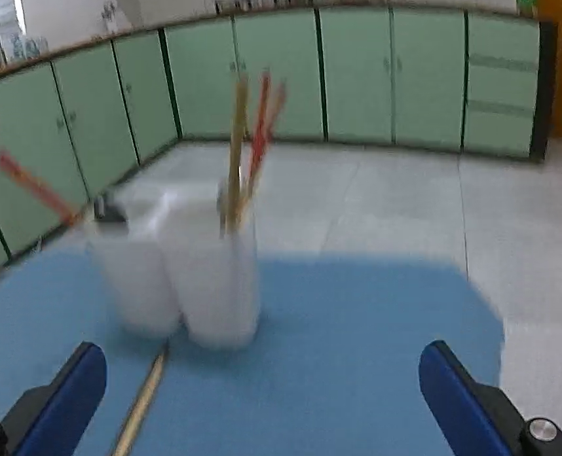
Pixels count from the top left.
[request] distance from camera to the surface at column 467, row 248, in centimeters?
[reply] I'd estimate 126.4 centimeters.
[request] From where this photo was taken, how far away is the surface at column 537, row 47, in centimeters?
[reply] The surface at column 537, row 47 sits about 144.8 centimeters away.
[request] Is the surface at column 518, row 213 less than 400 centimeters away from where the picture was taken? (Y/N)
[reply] Y
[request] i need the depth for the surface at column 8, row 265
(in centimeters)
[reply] The depth is 133.7 centimeters.
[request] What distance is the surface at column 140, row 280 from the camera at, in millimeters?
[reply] Looks like 332 millimeters.
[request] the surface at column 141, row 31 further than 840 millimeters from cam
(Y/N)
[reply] Y
